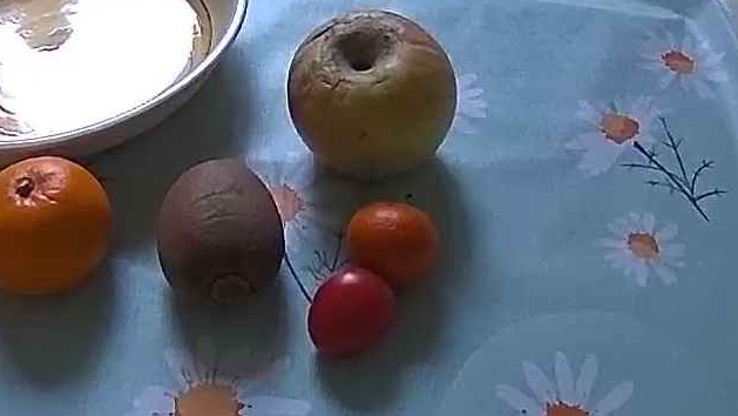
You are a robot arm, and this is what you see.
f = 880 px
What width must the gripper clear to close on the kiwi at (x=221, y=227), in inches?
Roughly 1.9 in

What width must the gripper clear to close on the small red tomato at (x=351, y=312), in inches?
Roughly 1.2 in

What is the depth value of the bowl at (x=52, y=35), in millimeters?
Roughly 442 mm

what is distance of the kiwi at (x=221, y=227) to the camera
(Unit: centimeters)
Roughly 32.9 cm

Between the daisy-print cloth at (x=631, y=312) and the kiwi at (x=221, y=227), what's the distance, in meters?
Roughly 0.172 m

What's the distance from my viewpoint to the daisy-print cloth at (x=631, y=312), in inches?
Roughly 13.5 in

